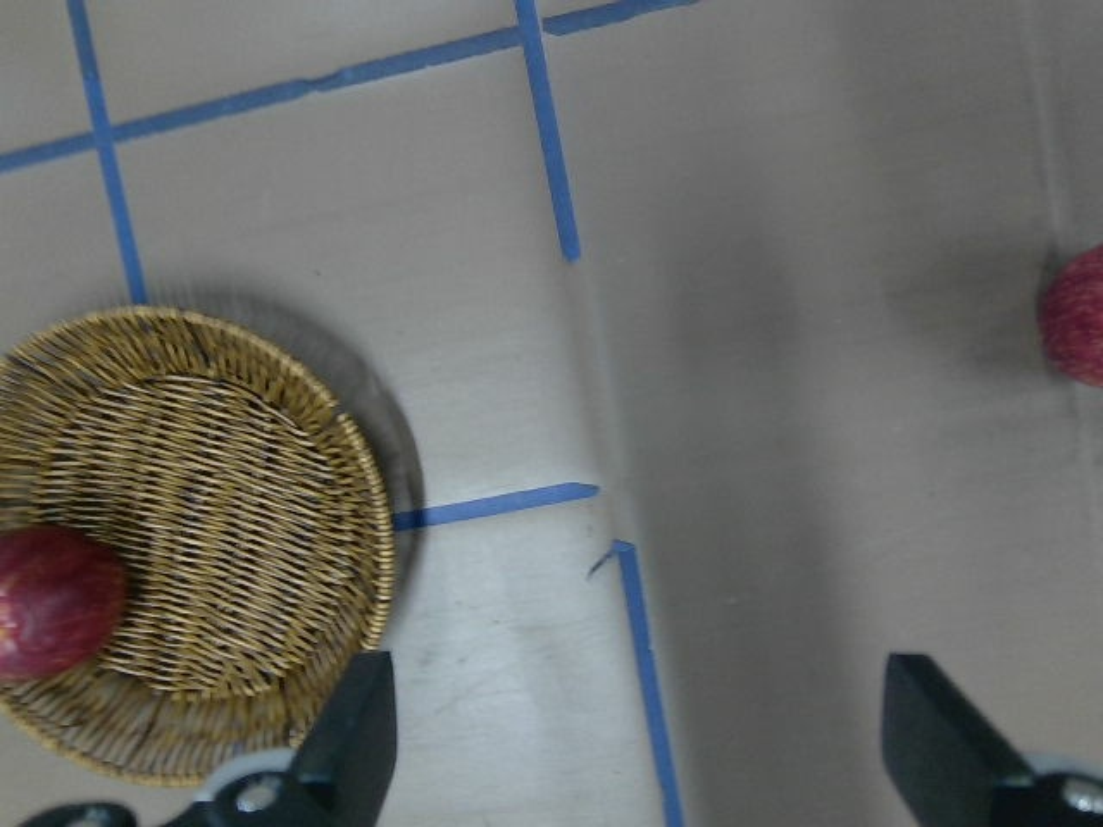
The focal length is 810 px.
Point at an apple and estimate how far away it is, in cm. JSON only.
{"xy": [62, 581], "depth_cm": 38.8}
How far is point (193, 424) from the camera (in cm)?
43.3
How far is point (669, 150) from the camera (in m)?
0.41
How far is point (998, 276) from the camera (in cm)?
40.0
